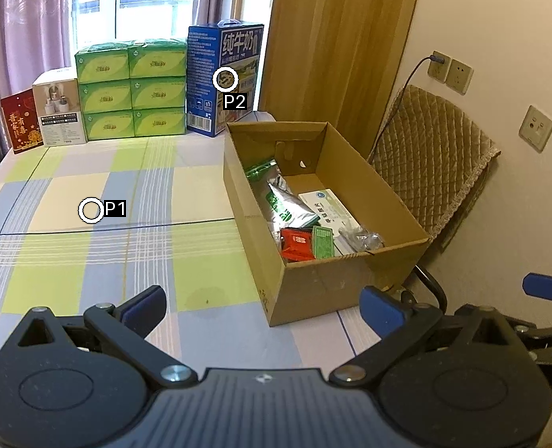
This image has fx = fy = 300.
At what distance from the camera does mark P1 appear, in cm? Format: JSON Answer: {"estimate_cm": 48.2}
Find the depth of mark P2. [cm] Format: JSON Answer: {"estimate_cm": 65.2}
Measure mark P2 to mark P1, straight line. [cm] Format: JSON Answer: {"estimate_cm": 43.4}
